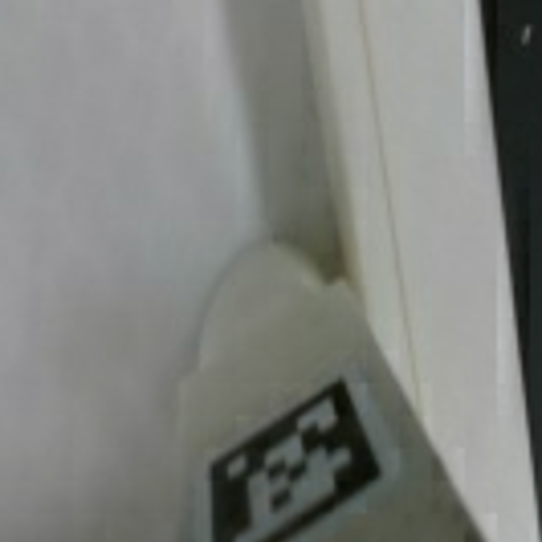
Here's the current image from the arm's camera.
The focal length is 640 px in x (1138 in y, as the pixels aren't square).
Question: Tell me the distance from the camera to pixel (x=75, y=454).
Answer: Approx. 14.3 centimeters

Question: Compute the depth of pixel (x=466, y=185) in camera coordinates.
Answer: Approx. 11.7 centimeters

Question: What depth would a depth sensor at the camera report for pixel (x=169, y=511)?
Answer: Approx. 14.8 centimeters

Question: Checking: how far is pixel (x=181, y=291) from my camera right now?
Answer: Approx. 14.1 centimeters

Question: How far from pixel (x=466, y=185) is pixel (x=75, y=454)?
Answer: Approx. 8.9 centimeters

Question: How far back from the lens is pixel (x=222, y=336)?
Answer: Approx. 13.5 centimeters

